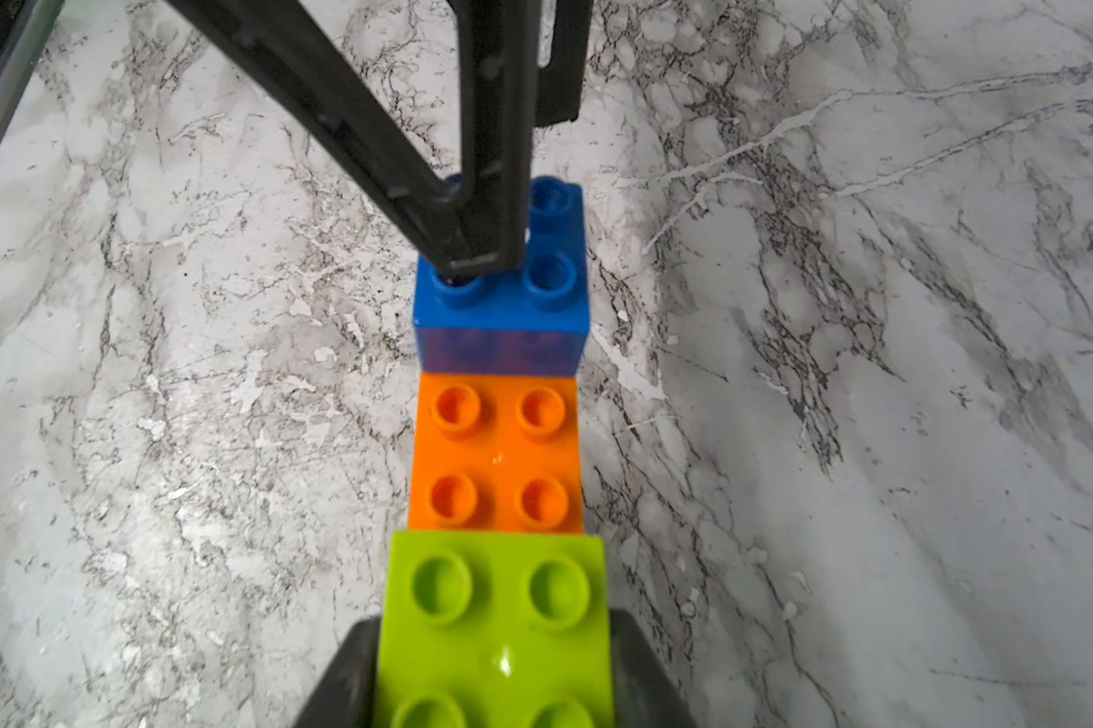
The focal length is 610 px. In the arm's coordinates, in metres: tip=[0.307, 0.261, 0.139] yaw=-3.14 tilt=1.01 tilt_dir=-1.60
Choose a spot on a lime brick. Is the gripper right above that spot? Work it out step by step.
Lime brick: pixel (494, 689)
Going straight down, the gripper lands at: (489, 659)
Gap right in the picture ≈ 0.000 m
Gap up in the picture ≈ -0.004 m
Picture right, in the arm's axes = (cos(yaw), sin(yaw)) = (cos(-3.14), sin(-3.14)) = (-1.000, -0.002)
Picture up, in the arm's axes = (-sin(yaw), cos(yaw)) = (0.002, -1.000)
Move = gap right × picture right + gap up × picture up = 0.000 × (-1.000, -0.002) + (-0.004) × (0.002, -1.000) = (0.000, 0.004) m
Goal = tip + move = (0.307, 0.261) + (0.000, 0.004) = (0.307, 0.265) m
Distance to move = √(0.000² + 0.004²) = 0.004 m
Lined up (within 0.02 m)? 0.004 < 0.02, so yes
